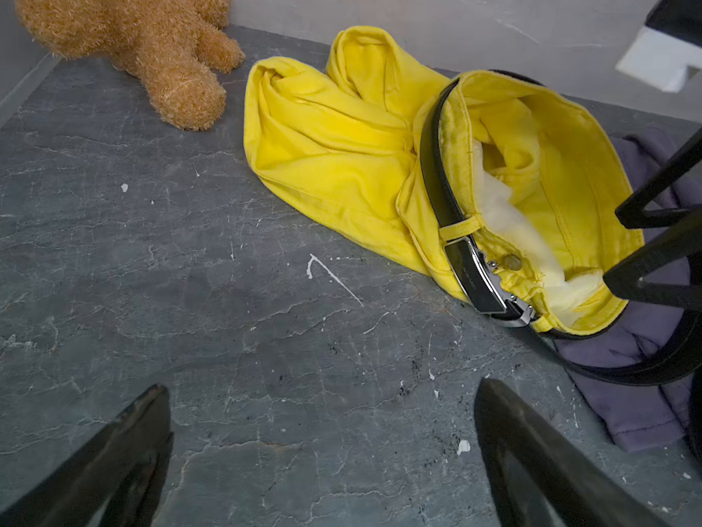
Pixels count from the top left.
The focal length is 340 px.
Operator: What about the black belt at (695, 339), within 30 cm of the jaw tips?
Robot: no
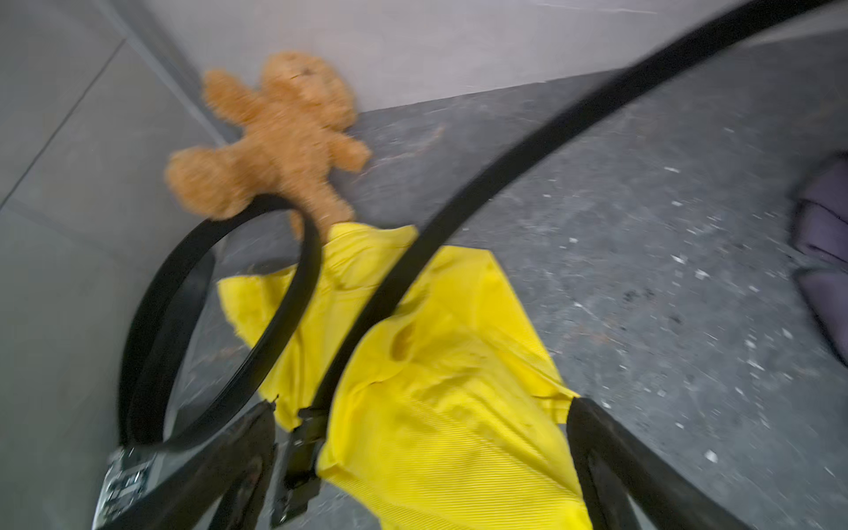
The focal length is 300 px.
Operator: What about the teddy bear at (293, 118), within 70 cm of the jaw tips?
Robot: yes
